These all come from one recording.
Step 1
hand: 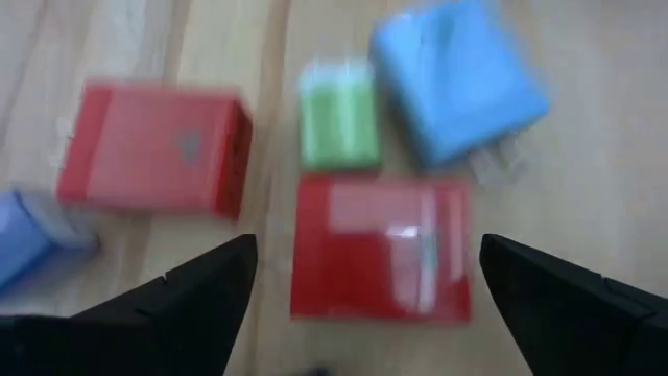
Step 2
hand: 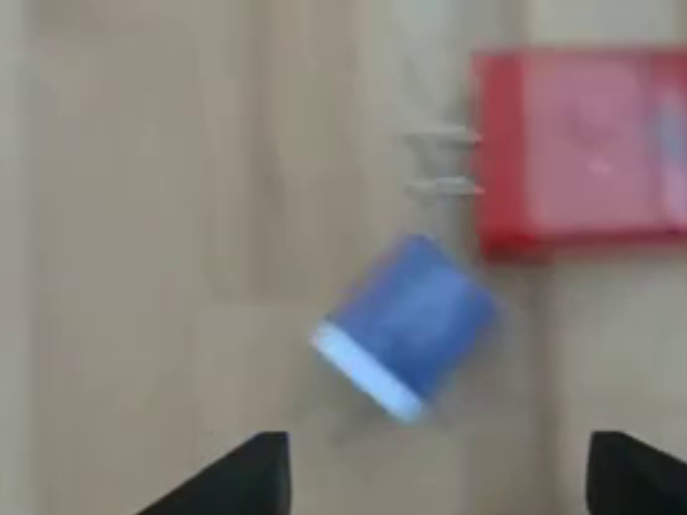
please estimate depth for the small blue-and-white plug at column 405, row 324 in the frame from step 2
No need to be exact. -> 0.17 meters
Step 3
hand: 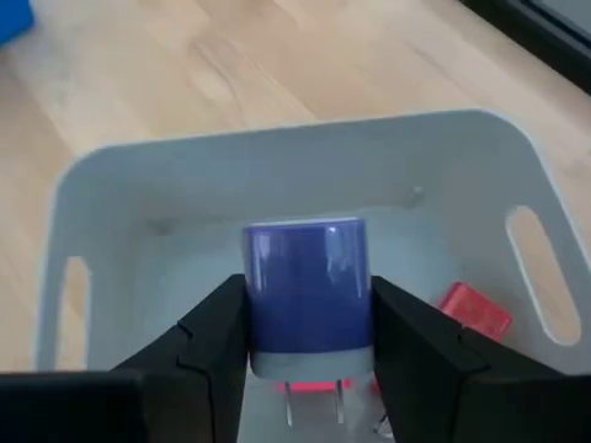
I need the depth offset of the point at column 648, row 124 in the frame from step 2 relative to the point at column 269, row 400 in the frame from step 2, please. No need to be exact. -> -0.03 meters
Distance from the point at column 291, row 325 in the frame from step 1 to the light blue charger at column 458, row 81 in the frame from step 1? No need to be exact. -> 0.10 meters
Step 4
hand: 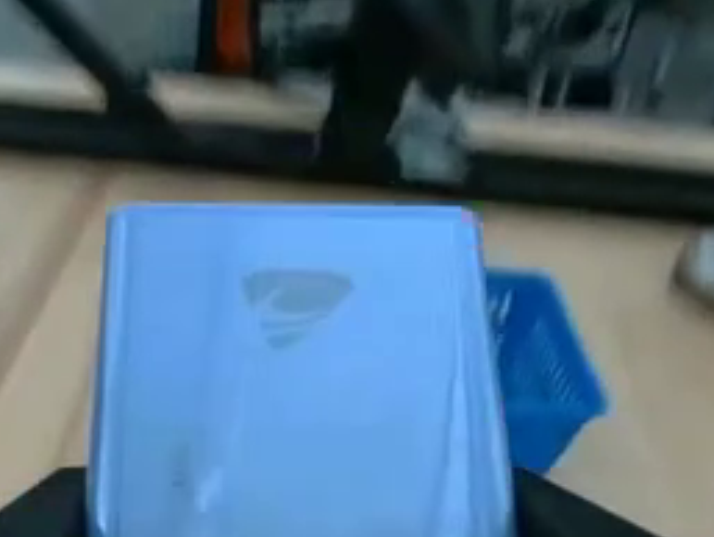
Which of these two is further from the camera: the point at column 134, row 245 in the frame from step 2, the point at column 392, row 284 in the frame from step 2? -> the point at column 134, row 245 in the frame from step 2
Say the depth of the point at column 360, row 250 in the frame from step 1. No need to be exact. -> 0.10 meters
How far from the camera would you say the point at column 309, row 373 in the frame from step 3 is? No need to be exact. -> 0.08 meters
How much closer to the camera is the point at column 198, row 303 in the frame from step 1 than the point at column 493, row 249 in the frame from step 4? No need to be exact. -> 0.55 meters
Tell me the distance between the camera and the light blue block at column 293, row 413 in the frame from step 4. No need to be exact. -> 0.10 meters
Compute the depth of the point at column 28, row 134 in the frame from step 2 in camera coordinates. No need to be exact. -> 0.22 meters
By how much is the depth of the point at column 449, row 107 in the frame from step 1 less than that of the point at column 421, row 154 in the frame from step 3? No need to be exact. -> 0.09 meters
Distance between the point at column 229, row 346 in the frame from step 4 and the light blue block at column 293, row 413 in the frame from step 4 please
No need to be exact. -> 0.01 meters
